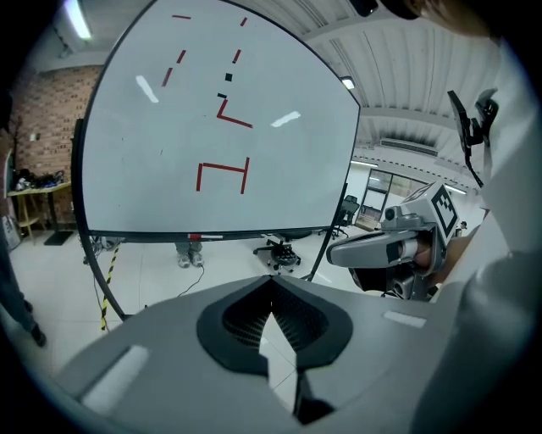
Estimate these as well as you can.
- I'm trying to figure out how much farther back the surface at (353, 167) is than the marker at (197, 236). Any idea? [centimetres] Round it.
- 400 cm
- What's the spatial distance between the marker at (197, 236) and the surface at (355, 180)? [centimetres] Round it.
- 550 cm
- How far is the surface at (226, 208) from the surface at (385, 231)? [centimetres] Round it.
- 41 cm
